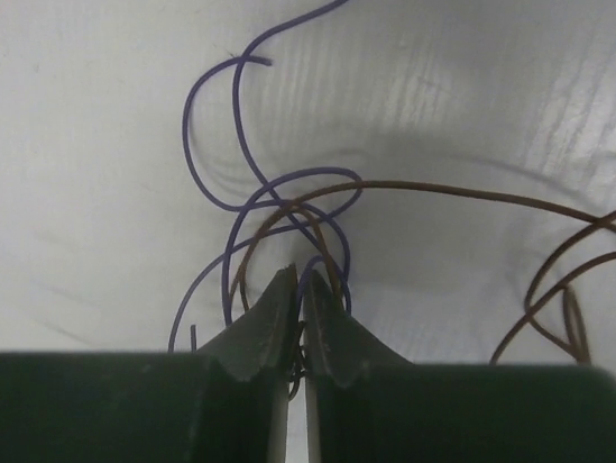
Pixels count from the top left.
[request] What is the distance between the camera and the surface at (258, 224) (millimetres)? No need to be exact. Number only.
[reply] 165
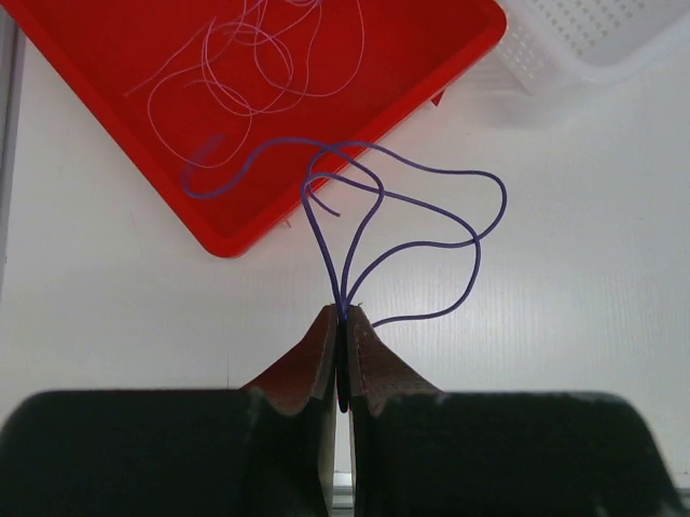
[request] What is the distance between the camera and the surface at (42, 315) (millimetres)? No need to be exact. Number only.
[reply] 383
